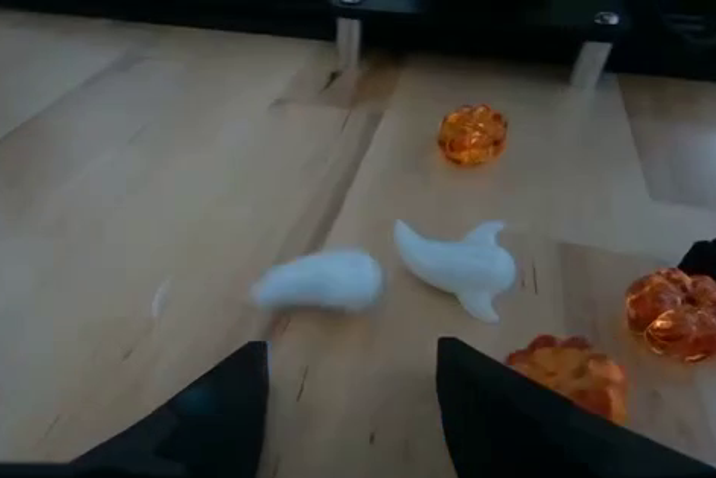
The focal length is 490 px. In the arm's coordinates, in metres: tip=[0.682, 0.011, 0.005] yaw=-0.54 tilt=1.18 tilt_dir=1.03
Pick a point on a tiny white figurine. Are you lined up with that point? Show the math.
Tiny white figurine: at (467, 267)
Going straight down, the gripper lands at: (347, 371)
Offset right in the picture ≈ 0.033 m
Offset up in the picture ≈ 0.029 m
Picture right, in the arm's axes = (cos(yaw), sin(yaw)) = (cos(-0.54), sin(-0.54)) = (0.858, -0.514)
Picture up, in the arm's axes = (-sin(yaw), cos(yaw)) = (0.514, 0.858)
Move = offset right * picture right + offset up * picture up = 0.033 * (0.858, -0.514) + 0.029 * (0.514, 0.858) = (0.043, 0.008) m
Target = tip + move = (0.682, 0.011) + (0.043, 0.008) = (0.725, 0.019) m
Distance to move = sqrt(0.043^2 + 0.008^2) = 0.044 m
Lined up (within 0.02 m)? 0.044 >= 0.02, so no
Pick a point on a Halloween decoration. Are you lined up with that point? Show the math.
Halloween decoration: at (686, 317)
Going straight down, the gripper lands at: (347, 371)
Offset right in the picture ≈ 0.074 m
Offset up in the picture ≈ 0.006 m
Picture right, in the arm's axes = (cos(yaw), sin(yaw)) = (cos(-0.54), sin(-0.54)) = (0.858, -0.514)
Picture up, in the arm's axes = (-sin(yaw), cos(yaw)) = (0.514, 0.858)
Move = offset right * picture right + offset up * picture up = 0.074 * (0.858, -0.514) + 0.006 * (0.514, 0.858) = (0.067, -0.033) m
Target = tip + move = (0.682, 0.011) + (0.067, -0.033) = (0.749, -0.022) m
Distance to move = sqrt(0.067^2 + (-0.033)^2) = 0.075 m
Lined up (within 0.02 m)? 0.075 >= 0.02, so no
